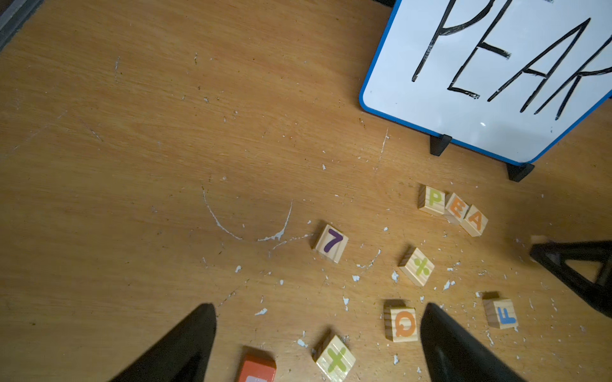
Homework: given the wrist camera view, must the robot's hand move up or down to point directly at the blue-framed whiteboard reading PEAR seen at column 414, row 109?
Up

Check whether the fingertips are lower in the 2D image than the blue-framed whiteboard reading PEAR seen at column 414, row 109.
Yes

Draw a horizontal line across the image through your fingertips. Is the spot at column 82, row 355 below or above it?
Below

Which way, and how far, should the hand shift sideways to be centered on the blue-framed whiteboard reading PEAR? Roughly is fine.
15 cm to the right

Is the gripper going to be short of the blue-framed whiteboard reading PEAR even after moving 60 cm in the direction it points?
No

